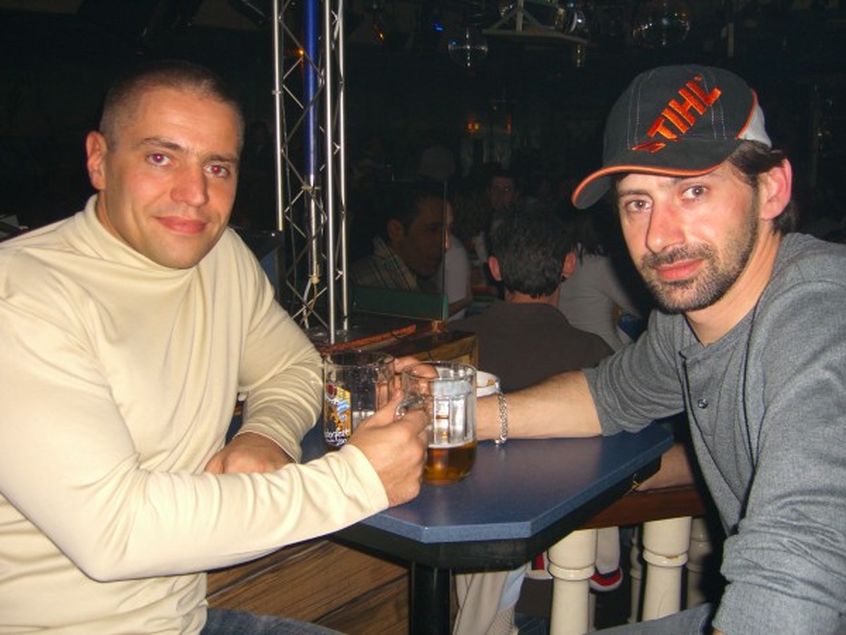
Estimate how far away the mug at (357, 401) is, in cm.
120.5
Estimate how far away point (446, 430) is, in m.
1.072
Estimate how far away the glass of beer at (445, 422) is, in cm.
111.6
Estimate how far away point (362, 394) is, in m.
1.161
